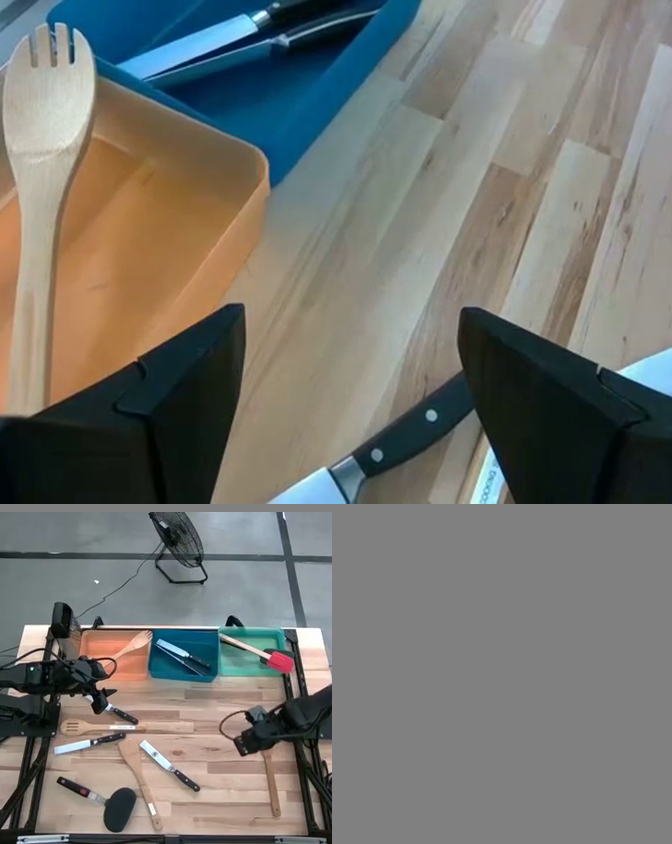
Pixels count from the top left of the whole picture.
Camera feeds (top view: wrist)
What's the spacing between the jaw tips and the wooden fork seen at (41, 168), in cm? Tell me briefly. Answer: From the fingertips, the distance to the wooden fork seen at (41, 168) comes to 23.3 centimeters.
